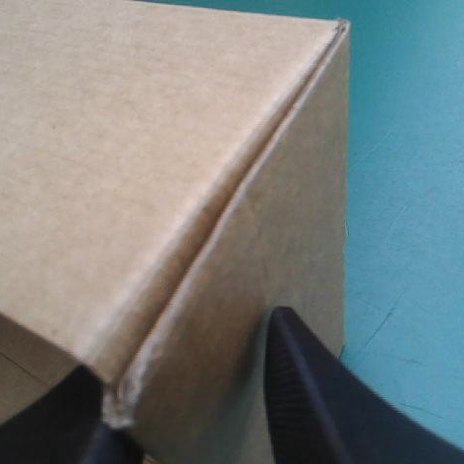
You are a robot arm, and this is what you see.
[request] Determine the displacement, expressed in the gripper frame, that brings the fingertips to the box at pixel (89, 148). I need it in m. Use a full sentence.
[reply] I can touch the box at pixel (89, 148) with my fingertips by moving 0.024 m to the left, 0.051 m up and 0.009 m back.
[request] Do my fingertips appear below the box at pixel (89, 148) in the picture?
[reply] Yes.
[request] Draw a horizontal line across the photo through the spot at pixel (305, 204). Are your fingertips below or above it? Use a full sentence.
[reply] In the photo, the fingertips are below the spot at pixel (305, 204).
